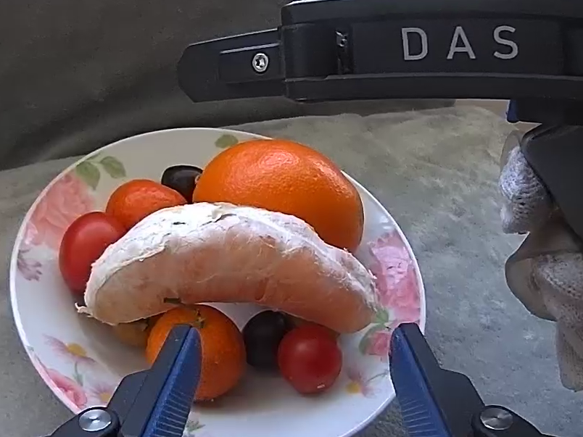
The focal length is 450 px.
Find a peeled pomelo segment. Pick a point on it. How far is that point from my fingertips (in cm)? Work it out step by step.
Where the fingertips would meet: at (295, 334), depth: about 13.1 cm
Peeled pomelo segment: at (205, 251), depth: about 14.2 cm
Ahead = object depth - fingertip depth = 14.2 - 13.1 = 1.1 cm
Right of the fingertips: about -2.9 cm
Down from the fingertips: about -2.4 cm
Total distance = sqrt(ahead^2 + right^2 + down^2) = sqrt(1.1^2 + (-2.9)^2 + (-2.4)^2) = 3.9 cm
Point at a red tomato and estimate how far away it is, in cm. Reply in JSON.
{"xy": [93, 232], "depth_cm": 16.0}
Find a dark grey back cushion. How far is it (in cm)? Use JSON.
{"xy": [0, 0], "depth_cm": 17.8}
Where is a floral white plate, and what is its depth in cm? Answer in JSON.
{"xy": [262, 425], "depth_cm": 14.4}
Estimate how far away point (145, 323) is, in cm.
16.1
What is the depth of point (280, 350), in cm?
15.9
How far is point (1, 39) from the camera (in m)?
0.19
